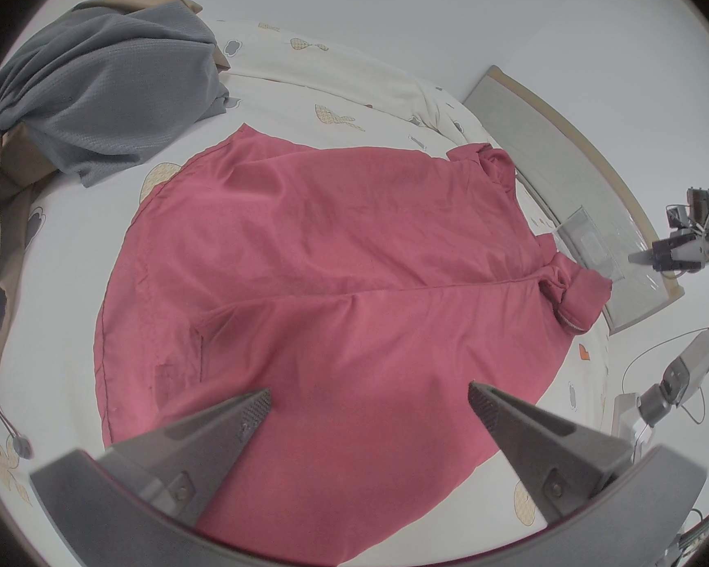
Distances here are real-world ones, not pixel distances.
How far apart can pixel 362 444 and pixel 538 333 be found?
0.243 metres

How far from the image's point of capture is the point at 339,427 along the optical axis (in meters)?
0.086

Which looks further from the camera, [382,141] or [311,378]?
[382,141]

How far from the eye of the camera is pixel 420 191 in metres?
0.209

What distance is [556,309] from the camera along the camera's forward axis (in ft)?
0.815

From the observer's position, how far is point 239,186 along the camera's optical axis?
0.128 metres

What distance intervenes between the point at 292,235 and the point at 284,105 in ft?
0.865

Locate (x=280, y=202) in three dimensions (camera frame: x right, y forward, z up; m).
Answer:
(-0.046, 0.121, 0.050)

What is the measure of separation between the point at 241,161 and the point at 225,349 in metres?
0.144

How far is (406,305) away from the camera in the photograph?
138mm

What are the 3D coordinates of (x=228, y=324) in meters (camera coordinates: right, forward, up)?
(-0.059, 0.090, -0.019)

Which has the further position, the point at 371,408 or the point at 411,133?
the point at 411,133

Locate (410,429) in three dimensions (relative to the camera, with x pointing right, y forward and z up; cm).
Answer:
(2.9, 9.7, -7.9)

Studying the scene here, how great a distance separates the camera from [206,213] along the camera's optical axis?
0.109m

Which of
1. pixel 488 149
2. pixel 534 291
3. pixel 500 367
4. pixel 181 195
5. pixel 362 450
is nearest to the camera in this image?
pixel 362 450

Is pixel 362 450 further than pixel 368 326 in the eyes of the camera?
No

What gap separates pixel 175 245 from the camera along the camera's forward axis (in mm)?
93

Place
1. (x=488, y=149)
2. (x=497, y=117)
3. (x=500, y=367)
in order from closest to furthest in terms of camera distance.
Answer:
(x=500, y=367) → (x=488, y=149) → (x=497, y=117)

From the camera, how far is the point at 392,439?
0.091m

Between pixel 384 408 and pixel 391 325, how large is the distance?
48 millimetres

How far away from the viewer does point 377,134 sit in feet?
0.985

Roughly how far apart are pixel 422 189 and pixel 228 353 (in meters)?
0.225

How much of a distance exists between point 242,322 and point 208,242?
0.163 ft
